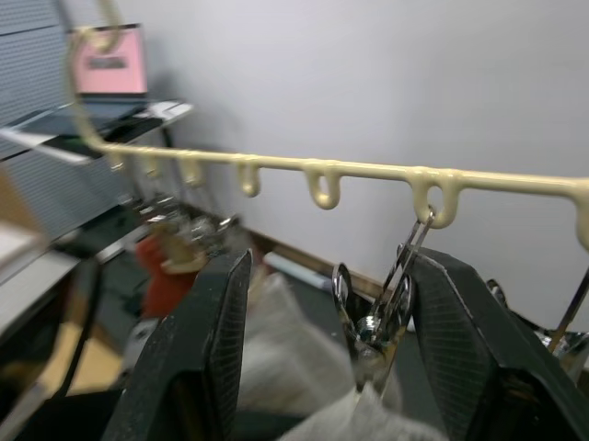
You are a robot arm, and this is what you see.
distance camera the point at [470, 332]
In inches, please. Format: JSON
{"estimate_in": 2.6}
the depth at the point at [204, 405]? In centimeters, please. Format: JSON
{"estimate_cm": 6.2}
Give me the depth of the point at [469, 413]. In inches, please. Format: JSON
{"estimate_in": 2.6}
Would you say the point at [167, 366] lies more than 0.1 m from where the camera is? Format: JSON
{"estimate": false}
